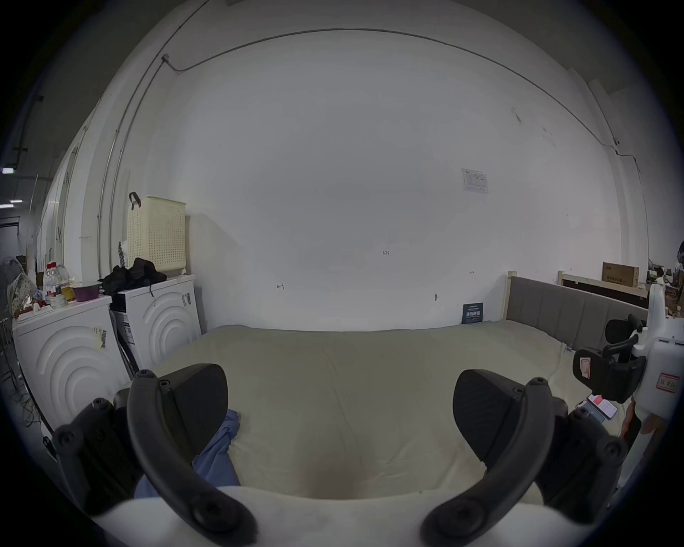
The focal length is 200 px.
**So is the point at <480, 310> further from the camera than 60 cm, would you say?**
yes

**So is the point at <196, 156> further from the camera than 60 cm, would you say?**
yes

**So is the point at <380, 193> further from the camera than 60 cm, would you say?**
yes

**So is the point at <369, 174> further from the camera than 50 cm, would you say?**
yes

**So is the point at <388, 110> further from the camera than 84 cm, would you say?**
yes

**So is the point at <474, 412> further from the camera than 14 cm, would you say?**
no

